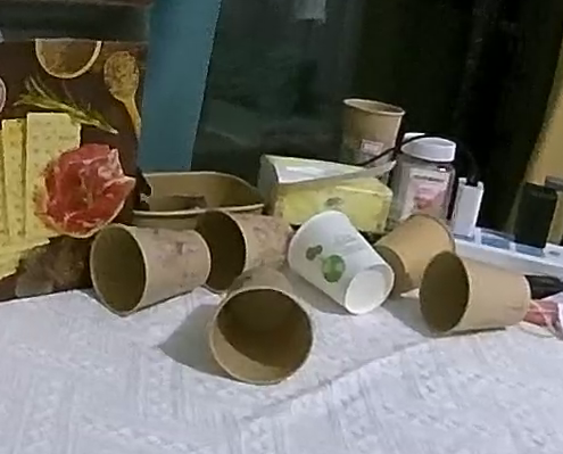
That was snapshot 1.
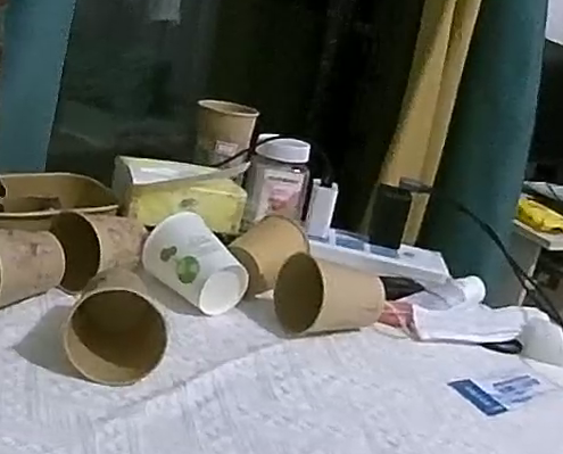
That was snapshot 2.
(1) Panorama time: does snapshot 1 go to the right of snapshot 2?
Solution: No.
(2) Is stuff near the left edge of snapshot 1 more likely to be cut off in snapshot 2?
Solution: Yes.
